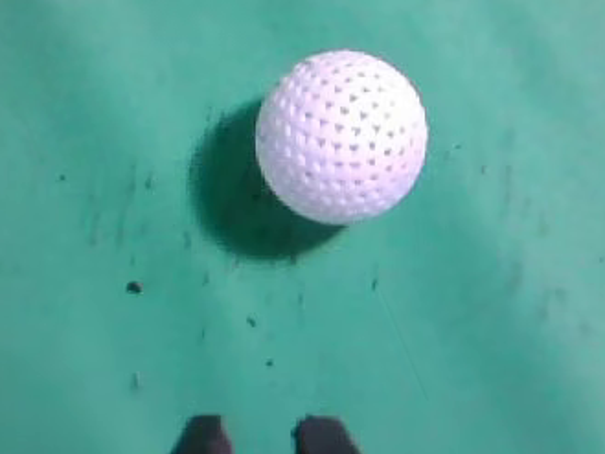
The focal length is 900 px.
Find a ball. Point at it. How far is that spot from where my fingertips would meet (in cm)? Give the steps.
Where the fingertips would meet: at (256, 409), depth ≈ 12.1 cm
Ball: at (344, 135), depth ≈ 20.2 cm
Ahead = object depth - fingertip depth = 20.2 - 12.1 = 8.1 cm
Right of the fingertips ≈ 1.9 cm
Down from the fingertips ≈ -4.5 cm
Straight-line distance = sqrt(ahead^2 + right^2 + down^2) = sqrt(8.1^2 + 1.9^2 + (-4.5)^2) = 9.5 cm
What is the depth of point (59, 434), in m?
0.228
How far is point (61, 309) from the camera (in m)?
0.230
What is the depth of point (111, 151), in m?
0.234
